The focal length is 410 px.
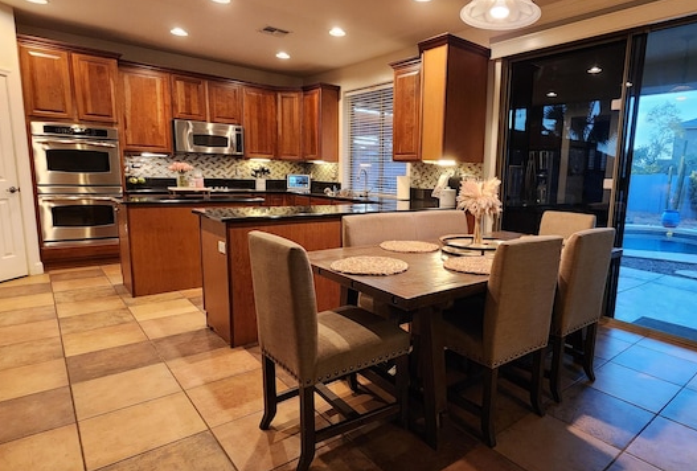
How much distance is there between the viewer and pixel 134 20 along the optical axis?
167 inches

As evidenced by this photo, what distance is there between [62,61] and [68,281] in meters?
2.38

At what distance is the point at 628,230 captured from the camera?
3337mm

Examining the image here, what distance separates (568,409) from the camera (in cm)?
208

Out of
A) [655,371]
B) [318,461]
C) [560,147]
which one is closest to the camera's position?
[318,461]

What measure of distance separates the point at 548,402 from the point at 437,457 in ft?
2.62

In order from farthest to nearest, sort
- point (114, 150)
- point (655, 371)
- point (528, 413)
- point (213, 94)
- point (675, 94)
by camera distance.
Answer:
point (213, 94) > point (114, 150) > point (675, 94) > point (655, 371) > point (528, 413)

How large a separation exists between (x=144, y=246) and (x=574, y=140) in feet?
13.1

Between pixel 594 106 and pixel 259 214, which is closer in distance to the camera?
pixel 259 214

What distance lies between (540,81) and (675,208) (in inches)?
62.3

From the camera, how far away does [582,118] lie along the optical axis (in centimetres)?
350

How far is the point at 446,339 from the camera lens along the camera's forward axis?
1.96 meters

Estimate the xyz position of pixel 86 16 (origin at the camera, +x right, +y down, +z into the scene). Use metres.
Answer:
(-2.66, -2.22, 4.16)

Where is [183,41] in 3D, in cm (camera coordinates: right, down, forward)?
(-199, -233, 493)

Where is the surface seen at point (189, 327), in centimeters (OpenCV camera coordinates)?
(-122, 70, 311)

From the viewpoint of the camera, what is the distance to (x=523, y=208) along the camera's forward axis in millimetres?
4026

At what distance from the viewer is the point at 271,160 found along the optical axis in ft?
21.5

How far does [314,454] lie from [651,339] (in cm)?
278

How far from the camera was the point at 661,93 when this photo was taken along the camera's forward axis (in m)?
3.13

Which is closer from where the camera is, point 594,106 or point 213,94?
point 594,106

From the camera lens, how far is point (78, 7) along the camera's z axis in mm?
3914

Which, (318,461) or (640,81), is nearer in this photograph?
(318,461)

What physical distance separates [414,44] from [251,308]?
11.6ft
